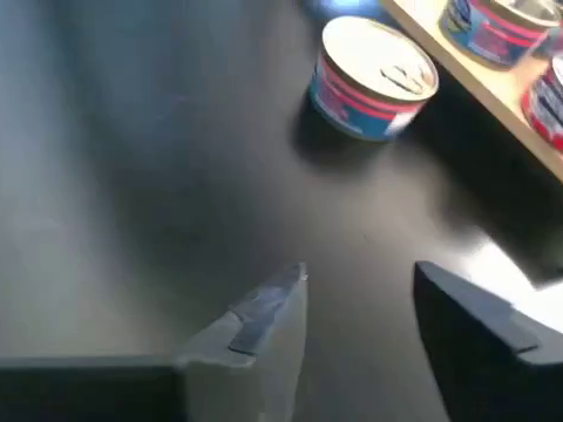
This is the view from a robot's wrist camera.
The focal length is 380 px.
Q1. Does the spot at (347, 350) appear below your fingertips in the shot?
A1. yes

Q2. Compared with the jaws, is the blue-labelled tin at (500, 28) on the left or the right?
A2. right

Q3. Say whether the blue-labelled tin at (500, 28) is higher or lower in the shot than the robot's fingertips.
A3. higher

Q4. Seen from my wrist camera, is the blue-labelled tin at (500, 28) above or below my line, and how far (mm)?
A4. up by 84 mm

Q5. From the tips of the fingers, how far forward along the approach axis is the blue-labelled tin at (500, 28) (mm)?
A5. 210 mm

